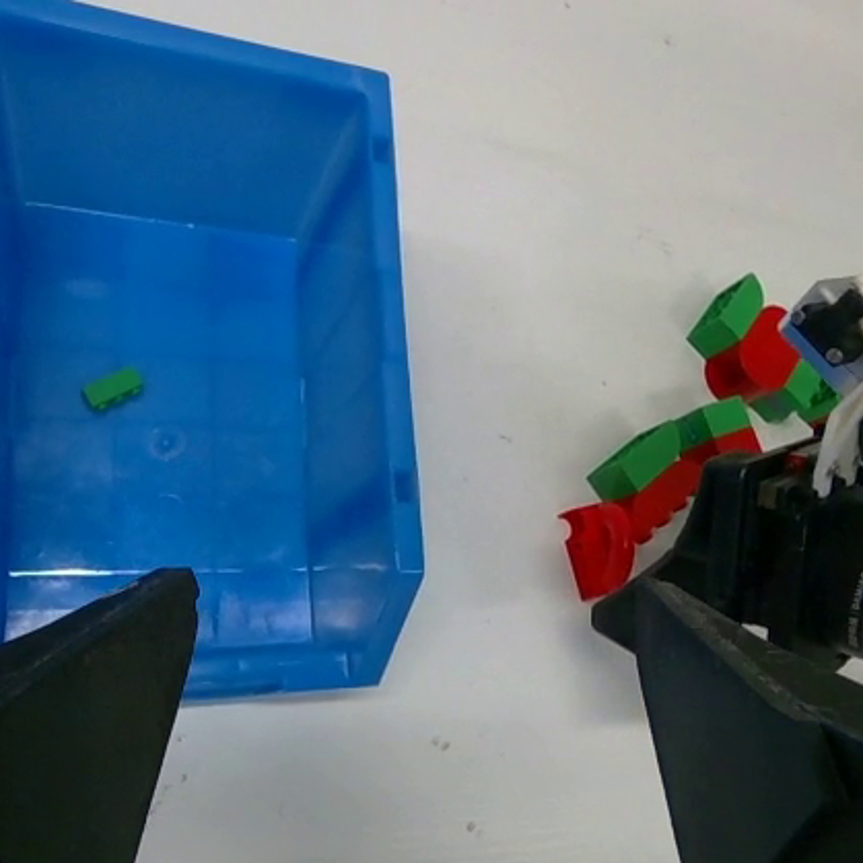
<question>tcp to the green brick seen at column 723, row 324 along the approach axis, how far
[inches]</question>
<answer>12.0 in</answer>
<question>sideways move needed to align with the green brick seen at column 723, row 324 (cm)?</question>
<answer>right 17.0 cm</answer>
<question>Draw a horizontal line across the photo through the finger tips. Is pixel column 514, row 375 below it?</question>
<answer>no</answer>
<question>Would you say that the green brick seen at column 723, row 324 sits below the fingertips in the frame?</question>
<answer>no</answer>
